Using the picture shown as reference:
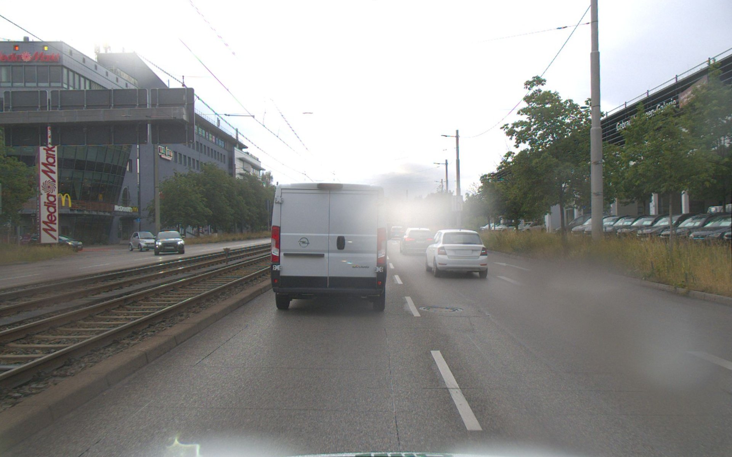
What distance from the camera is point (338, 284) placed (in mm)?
9886

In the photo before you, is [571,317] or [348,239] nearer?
[348,239]

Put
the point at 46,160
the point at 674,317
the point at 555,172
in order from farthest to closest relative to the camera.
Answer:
the point at 46,160, the point at 555,172, the point at 674,317

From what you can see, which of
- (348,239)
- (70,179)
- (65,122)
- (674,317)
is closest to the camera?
(348,239)

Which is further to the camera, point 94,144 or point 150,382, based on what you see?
point 94,144

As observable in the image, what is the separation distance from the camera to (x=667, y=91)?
5657 cm

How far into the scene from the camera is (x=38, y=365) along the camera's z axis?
7187 mm

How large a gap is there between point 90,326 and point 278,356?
14.4ft

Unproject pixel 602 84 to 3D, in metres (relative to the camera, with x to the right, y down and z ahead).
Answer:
(9.46, -5.49, 25.29)

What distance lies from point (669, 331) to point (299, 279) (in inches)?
228

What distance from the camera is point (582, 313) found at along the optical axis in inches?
442

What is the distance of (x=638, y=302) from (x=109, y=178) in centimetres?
7483

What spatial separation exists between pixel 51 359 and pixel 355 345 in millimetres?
3983

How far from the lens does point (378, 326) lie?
32.0 feet

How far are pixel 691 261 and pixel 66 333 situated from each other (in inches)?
612

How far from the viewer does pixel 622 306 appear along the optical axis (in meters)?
12.4

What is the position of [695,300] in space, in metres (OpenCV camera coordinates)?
(7.04, 1.57, 13.41)

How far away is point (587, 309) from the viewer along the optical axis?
39.0ft

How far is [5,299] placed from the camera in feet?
43.6

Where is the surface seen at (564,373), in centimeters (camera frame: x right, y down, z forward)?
(208, 154, 668)

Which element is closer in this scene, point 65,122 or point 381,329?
point 381,329

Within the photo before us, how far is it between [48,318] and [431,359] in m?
7.00

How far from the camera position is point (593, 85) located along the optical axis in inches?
996
